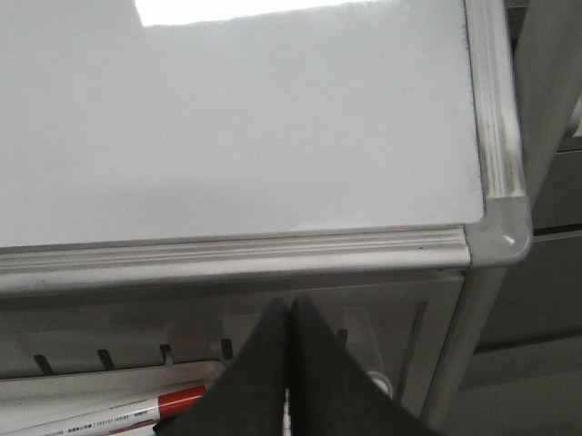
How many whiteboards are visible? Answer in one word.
One

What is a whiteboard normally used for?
It is used for writing or drawing with markers that can be wiped off.

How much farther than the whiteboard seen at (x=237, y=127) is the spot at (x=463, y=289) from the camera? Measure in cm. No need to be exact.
Roughly 6 cm farther from the camera.

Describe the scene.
A large, blank white board with a silver-grey frame and a rounded corner fills most of the view. Below it is a grey strip with dark slots, and a white and red stick-like object lies lower down. A dark, blurry shape rises from the bottom edge in front of it all.

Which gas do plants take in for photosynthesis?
Carbon dioxide

